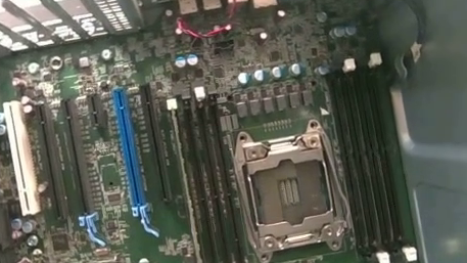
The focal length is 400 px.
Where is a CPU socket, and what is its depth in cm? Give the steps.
Pixel: (294, 202)
Opposite edges: (282, 138), (301, 246)
Apparent size = sqrt((301 - 282)^2 + (246 - 138)^2) = 110 px
Real size ≈ 8.4 cm
Depth = focal length * real size / apparent size = 400 * 8.4 / 110 = 30.5 cm
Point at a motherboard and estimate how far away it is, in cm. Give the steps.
Pixel: (172, 150)
Opposite edges: (12, 221), (397, 153)
Apparent size = sqrt((397 - 12)^2 + (221 - 153)^2) = 391 px
Real size ≈ 30.5 cm
Depth = focal length * real size / apparent size = 400 * 30.5 / 391 = 31.2 cm
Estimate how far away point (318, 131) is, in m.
0.313
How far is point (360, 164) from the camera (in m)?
0.312
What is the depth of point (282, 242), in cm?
31.0
